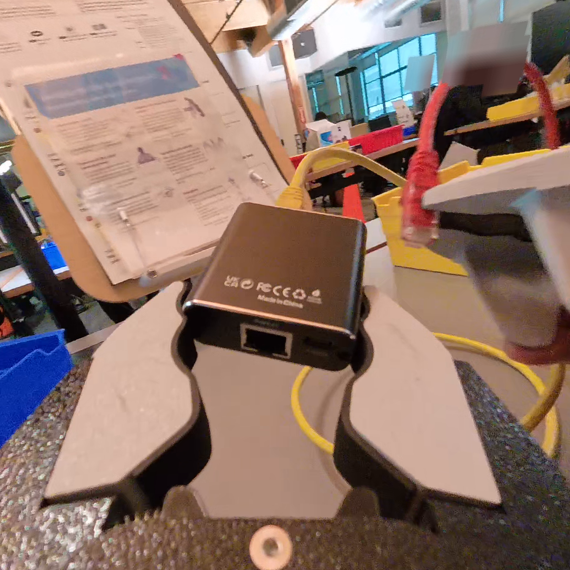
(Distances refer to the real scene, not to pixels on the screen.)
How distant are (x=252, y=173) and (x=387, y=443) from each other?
48.1 cm

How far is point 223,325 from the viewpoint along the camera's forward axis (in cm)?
10.2

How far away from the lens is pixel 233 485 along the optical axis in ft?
0.716

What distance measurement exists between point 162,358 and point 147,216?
38.1cm

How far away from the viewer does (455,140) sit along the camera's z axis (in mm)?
3387

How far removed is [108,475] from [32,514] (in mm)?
12

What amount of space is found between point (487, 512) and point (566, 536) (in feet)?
0.037

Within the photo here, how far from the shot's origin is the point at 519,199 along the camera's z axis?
11.9 cm

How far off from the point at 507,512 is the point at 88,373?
0.298 ft

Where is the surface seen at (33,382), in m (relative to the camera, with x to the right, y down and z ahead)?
(-0.194, 0.076, 0.249)

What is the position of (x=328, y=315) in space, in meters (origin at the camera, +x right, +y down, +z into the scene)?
(0.012, 0.010, 0.098)

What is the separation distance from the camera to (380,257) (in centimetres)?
56.7

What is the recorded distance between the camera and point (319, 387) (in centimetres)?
29.3

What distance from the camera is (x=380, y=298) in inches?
4.56

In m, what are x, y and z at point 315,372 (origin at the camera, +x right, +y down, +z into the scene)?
(0.028, 0.084, 0.316)

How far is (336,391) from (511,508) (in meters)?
0.235

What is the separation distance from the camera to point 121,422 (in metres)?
0.068

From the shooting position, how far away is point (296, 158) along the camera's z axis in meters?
2.024
